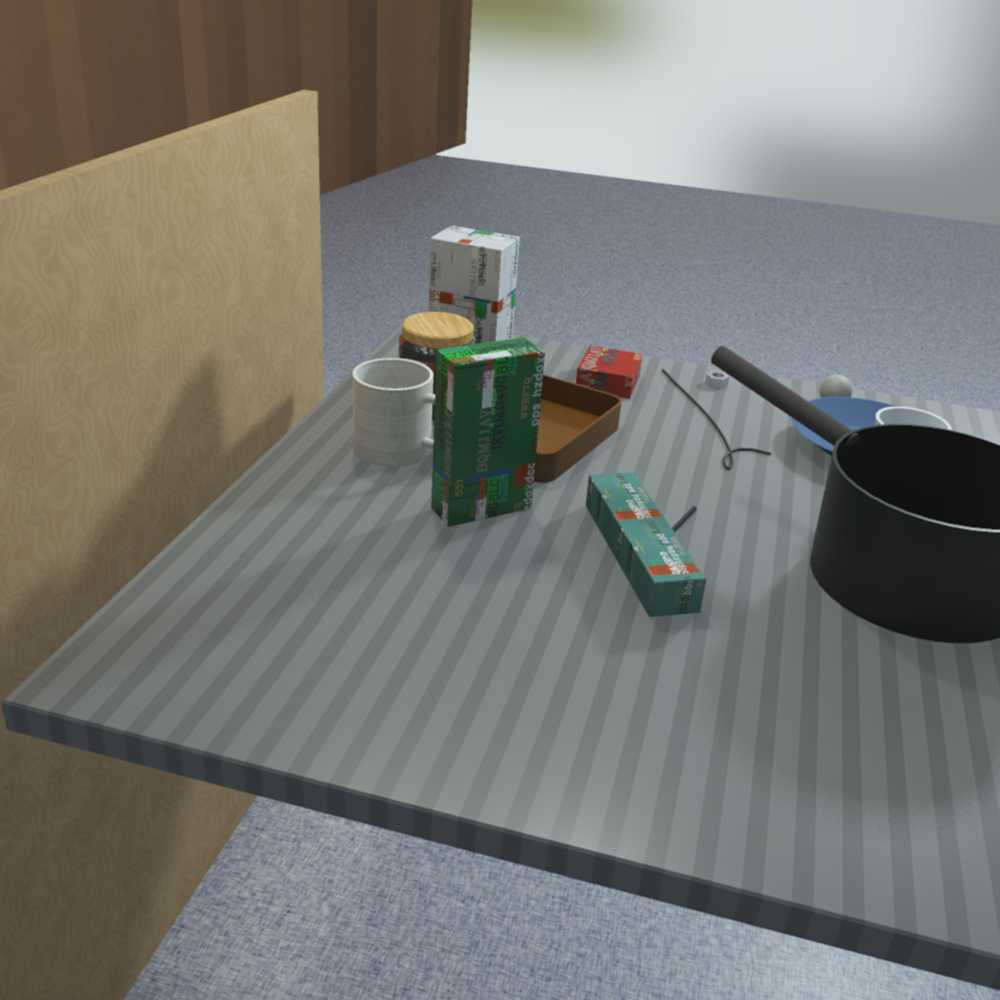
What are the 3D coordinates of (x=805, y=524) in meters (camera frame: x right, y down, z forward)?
(0.310, 0.025, 1.083)

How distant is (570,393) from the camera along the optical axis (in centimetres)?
127.8

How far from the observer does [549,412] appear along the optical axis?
4.171ft

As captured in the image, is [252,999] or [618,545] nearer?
[618,545]

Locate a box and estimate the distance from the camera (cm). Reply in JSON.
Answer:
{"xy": [475, 279], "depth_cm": 129.4}

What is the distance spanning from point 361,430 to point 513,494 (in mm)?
188

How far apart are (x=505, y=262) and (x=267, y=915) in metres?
0.948

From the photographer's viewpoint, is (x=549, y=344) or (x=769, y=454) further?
(x=549, y=344)

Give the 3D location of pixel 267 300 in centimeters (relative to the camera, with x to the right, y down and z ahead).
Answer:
(-30.3, -26.0, 139.2)

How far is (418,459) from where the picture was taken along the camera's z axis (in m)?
1.146

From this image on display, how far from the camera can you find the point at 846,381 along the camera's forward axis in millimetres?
1324

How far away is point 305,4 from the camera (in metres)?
4.405

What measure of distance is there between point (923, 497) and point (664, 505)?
25.5cm

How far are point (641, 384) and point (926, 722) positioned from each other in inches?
25.45

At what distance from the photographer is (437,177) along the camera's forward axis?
5.289 metres

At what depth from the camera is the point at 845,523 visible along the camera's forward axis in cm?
93.4

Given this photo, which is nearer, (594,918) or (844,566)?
(844,566)

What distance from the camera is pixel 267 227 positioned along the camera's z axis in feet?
4.443
